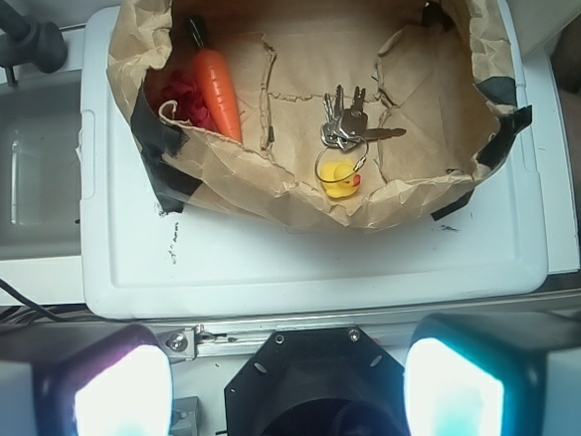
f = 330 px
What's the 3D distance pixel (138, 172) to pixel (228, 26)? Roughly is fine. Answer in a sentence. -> The real-world distance between pixel (138, 172) and pixel (228, 26) is approximately 16 centimetres.
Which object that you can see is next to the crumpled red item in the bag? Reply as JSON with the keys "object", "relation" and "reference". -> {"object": "carrot", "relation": "next to", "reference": "crumpled red item"}
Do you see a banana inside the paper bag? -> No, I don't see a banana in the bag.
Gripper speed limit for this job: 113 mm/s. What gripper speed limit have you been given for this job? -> My gripper speed limit for this job is 113 mm/s.
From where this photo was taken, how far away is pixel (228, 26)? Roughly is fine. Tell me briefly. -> Looking through the camera, pixel (228, 26) is about 29 centimetres away.
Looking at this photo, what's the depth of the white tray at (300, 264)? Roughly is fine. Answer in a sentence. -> The z-distance from the camera to the white tray at (300, 264) is 28 centimetres.
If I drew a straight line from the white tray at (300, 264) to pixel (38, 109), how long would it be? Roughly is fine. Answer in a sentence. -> Measured in 3D, the distance from the white tray at (300, 264) to pixel (38, 109) is 30 centimetres.
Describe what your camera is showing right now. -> I'm looking down at an open brown paper bag with black tape on it, holding a carrot, something crumpled and red, and a bunch of keys with a yellow rubber duck, all on a white plastic surface beside a grey sink.
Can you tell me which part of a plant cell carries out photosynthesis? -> The chloroplast
